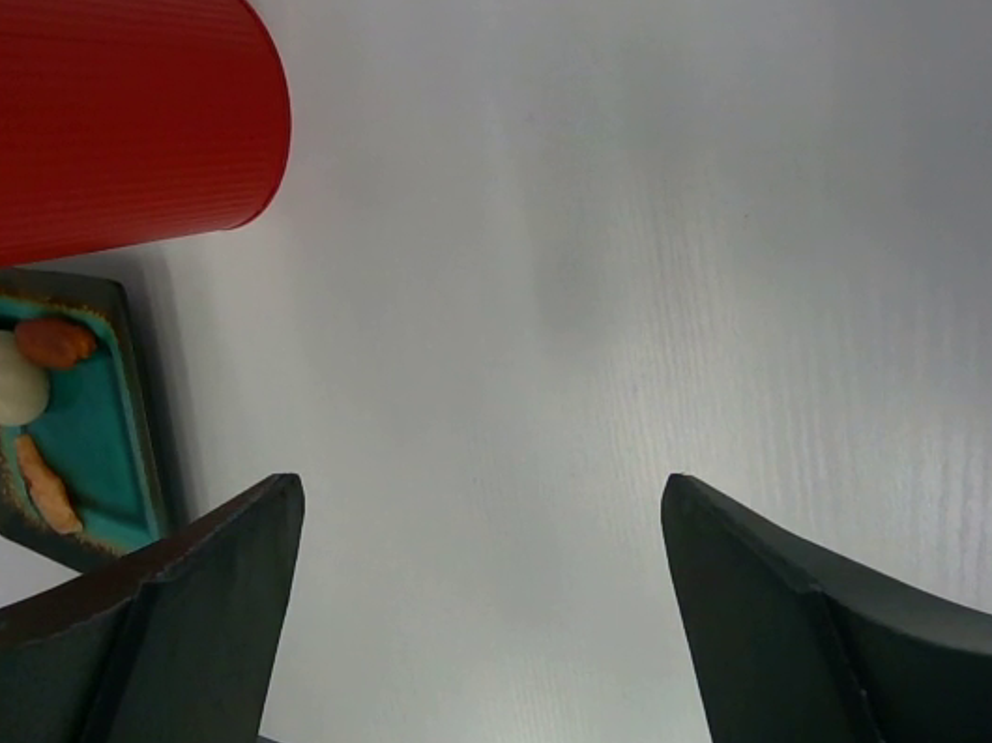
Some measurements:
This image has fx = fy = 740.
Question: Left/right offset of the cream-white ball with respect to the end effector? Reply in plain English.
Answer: I'd say 11.2 inches to the left.

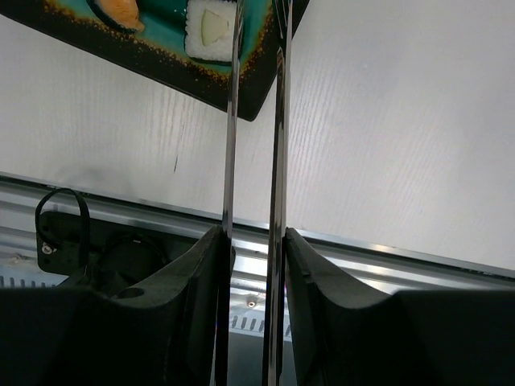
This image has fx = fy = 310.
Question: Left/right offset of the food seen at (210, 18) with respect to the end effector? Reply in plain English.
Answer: I'd say 1.3 inches to the left.

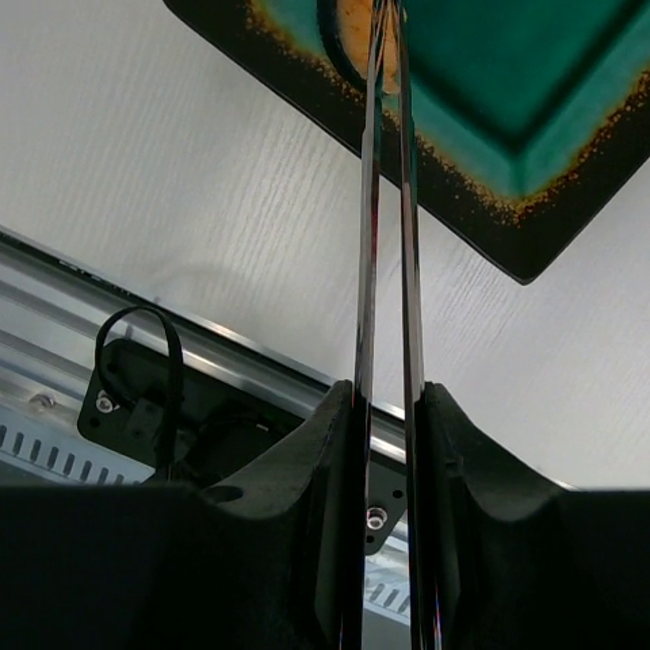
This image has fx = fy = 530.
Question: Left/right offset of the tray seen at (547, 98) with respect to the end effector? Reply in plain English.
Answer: I'd say 2.7 inches to the right.

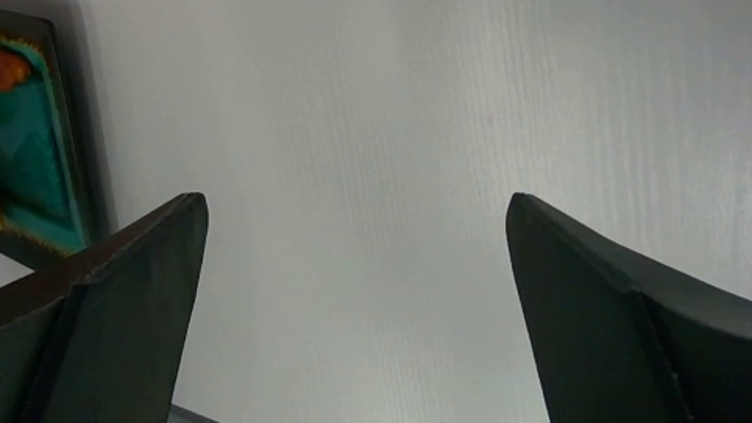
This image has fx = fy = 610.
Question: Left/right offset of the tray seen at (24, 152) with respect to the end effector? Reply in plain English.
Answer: I'd say 9.5 inches to the left.

